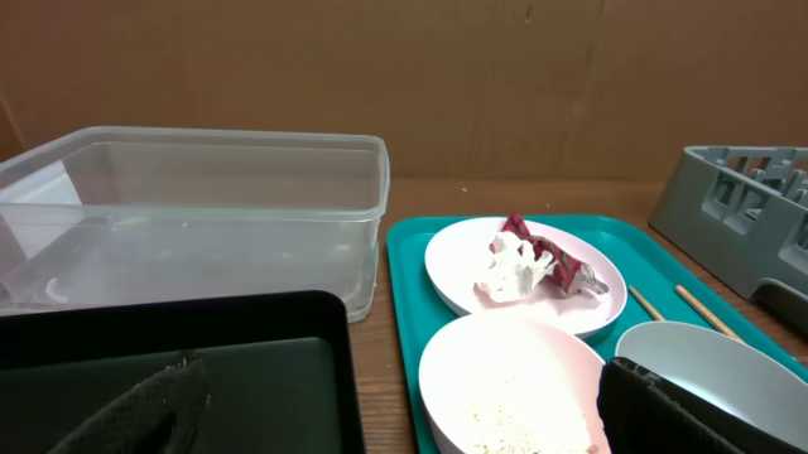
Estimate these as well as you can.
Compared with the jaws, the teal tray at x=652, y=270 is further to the right in the image.
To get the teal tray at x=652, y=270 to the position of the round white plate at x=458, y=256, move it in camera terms 0.21m left, 0.02m up and 0.01m back.
